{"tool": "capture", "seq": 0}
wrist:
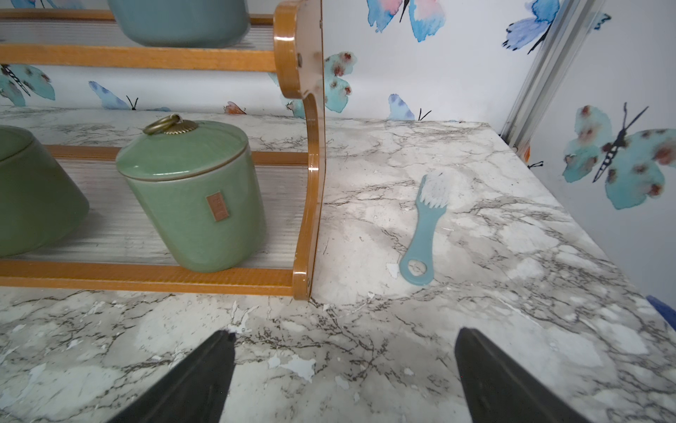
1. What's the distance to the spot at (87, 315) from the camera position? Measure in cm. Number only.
18.2
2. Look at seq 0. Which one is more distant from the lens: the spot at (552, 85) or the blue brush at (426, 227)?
spot at (552, 85)
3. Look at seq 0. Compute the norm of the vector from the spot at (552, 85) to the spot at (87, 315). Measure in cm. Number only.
61.1
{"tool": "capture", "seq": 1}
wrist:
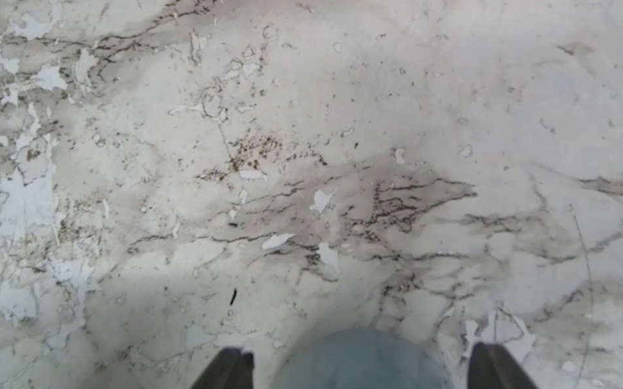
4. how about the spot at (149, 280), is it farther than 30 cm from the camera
no
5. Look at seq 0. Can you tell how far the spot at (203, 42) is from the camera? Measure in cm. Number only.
13.1
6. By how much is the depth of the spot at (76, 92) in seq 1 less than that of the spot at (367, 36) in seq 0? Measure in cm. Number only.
19.0
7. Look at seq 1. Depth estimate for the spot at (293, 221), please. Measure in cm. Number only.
17.4
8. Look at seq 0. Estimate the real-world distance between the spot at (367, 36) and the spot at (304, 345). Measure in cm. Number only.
40.7
